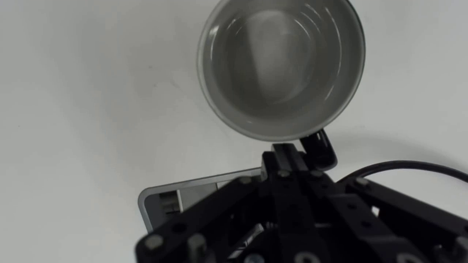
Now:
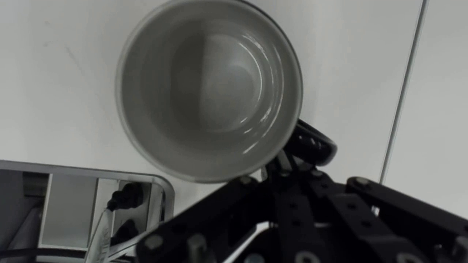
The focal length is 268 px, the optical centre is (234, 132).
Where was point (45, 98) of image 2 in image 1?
[166, 128]
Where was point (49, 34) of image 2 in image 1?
[155, 75]
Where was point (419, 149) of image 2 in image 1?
out of view
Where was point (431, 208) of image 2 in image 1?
on the gripper
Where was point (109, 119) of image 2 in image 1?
[220, 128]
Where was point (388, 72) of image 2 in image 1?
out of view
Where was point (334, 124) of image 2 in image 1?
[434, 64]
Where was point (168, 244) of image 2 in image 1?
on the gripper
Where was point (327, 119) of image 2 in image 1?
[425, 61]
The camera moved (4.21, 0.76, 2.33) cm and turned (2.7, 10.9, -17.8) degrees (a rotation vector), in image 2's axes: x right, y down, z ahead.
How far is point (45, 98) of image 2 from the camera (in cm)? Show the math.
In image 1: (166, 128)
Lens distortion: small
Without the rotation = (166, 128) rotated by (-2.7, -10.9, 17.8) degrees = (112, 110)
Shift in x = 112 - 45 = 67 px
Pixels from centre = 112 - 234 = -122 px
Depth = (focal length · move right - pixels from centre · move ahead) / shift = (268 · 4.21 - (-122) · 2.33) / 67 = (1128.28 - (-284.26)) / 67 = 1412.54 / 67 = 21.1 cm
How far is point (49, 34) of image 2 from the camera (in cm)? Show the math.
In image 1: (155, 75)
Lens distortion: small
Without the rotation = (155, 75) rotated by (-2.7, -10.9, 17.8) degrees = (119, 54)
Shift in x = 119 - 49 = 70 px
Pixels from centre = 119 - 234 = -115 px
Depth = (focal length · move right - pixels from centre · move ahead) / shift = (268 · 4.21 - (-115) · 2.33) / 70 = (1128.28 - (-267.95)) / 70 = 1396.23 / 70 = 19.9 cm
